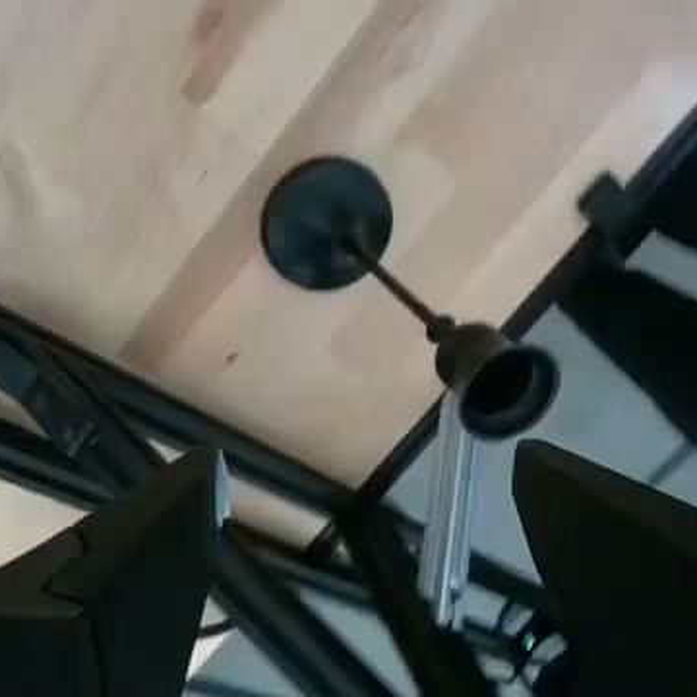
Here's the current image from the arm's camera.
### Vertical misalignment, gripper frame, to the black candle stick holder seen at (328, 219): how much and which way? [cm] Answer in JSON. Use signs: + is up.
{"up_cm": 1.3}

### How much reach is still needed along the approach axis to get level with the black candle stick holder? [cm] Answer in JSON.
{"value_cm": 21.4}

